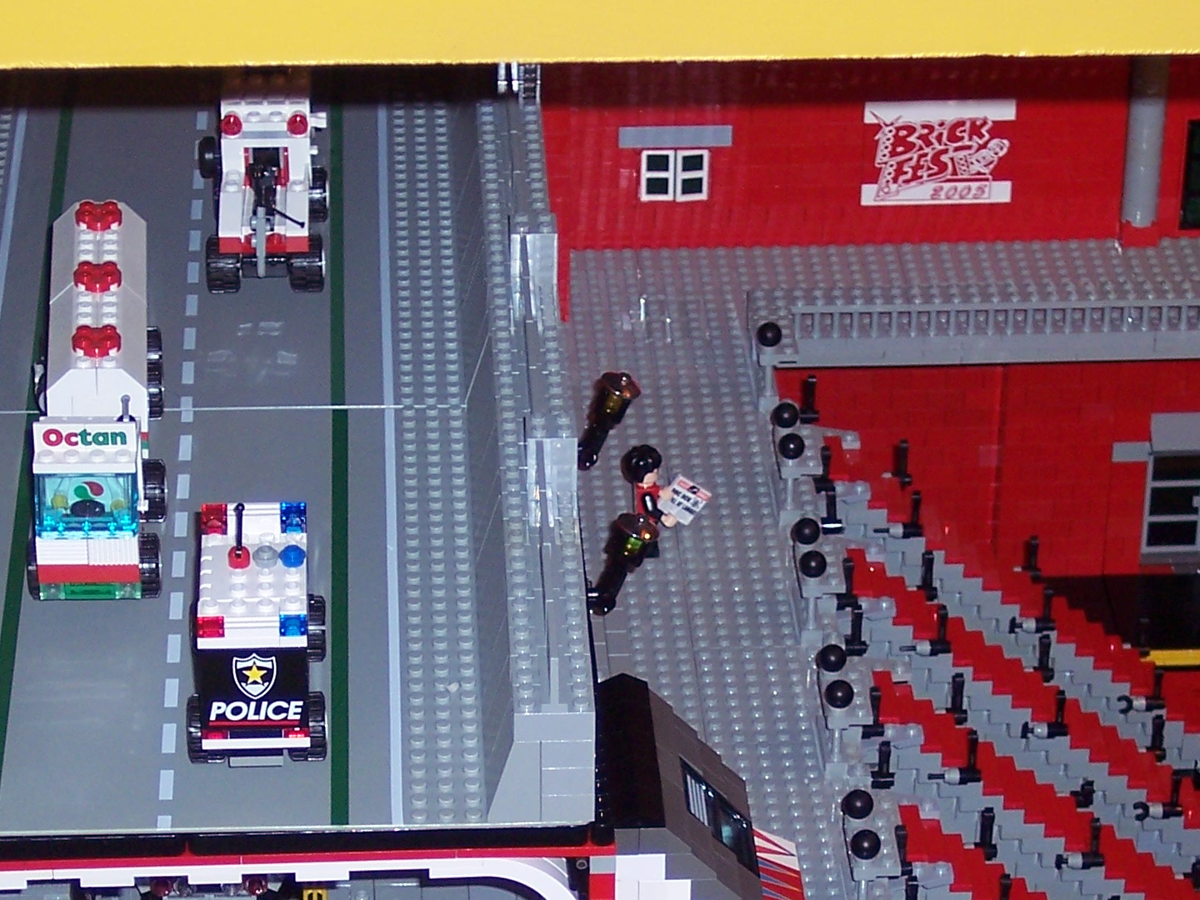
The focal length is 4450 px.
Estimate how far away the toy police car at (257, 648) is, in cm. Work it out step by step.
Edge pixels: (257, 502), (257, 763)
True size: about 8.0 cm
Size in pixels = 763 - 502 = 261 px
Depth = focal length * true size / size in pixels = 4450 * 8.0 / 261 = 136.4 cm
